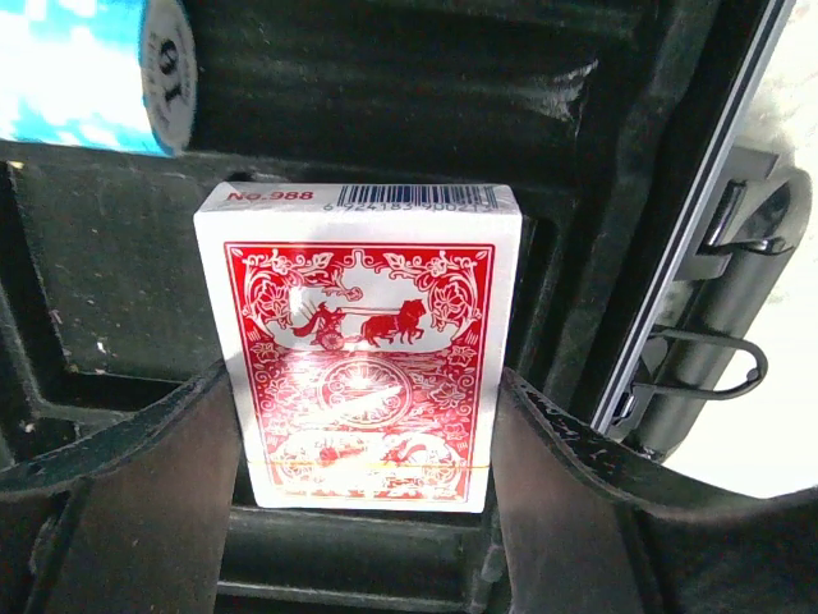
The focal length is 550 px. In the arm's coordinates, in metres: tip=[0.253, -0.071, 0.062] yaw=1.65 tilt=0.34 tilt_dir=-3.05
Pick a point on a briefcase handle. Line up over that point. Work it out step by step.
Briefcase handle: at (711, 346)
Spot straight below the gripper: (372, 375)
Error right in the image ≈ 0.112 m
Error up in the image ≈ -0.013 m (as if seen from straight overhead; perspective puts the point's pixel above the landing spot)
Image right, in the arm's axes = (cos(yaw), sin(yaw)) = (cos(1.65), sin(1.65)) = (-0.079, 0.997)
Image up, in the arm's axes = (-sin(yaw), cos(yaw)) = (-0.997, -0.079)
Move = error right · image right + error up · image up = 0.112 · (-0.079, 0.997) + (-0.013) · (-0.997, -0.079) = (0.004, 0.113) m
Target = tip + move = (0.253, -0.071) + (0.004, 0.113) = (0.257, 0.042) m
Length of the move = √(0.004² + 0.113²) = 0.113 m
Already lined up (within 0.02 m)? 0.113 ≥ 0.02, so no
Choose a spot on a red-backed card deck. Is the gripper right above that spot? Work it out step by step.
Red-backed card deck: at (359, 358)
Spot straight below the gripper: (372, 375)
Error right in the image ≈ -0.003 m
Error up in the image ≈ 0.018 m
Image right, in the arm's axes = (cos(yaw), sin(yaw)) = (cos(1.65), sin(1.65)) = (-0.079, 0.997)
Image up, in the arm's axes = (-sin(yaw), cos(yaw)) = (-0.997, -0.079)
Move = error right · image right + error up · image up = -0.003 · (-0.079, 0.997) + 0.018 · (-0.997, -0.079) = (-0.018, -0.004) m
Target = tip + move = (0.253, -0.071) + (-0.018, -0.004) = (0.235, -0.075) m
Length of the move = √((-0.018)² + (-0.004)²) = 0.018 m
Lined up (within 0.02 m)? 0.018 < 0.02, so yes
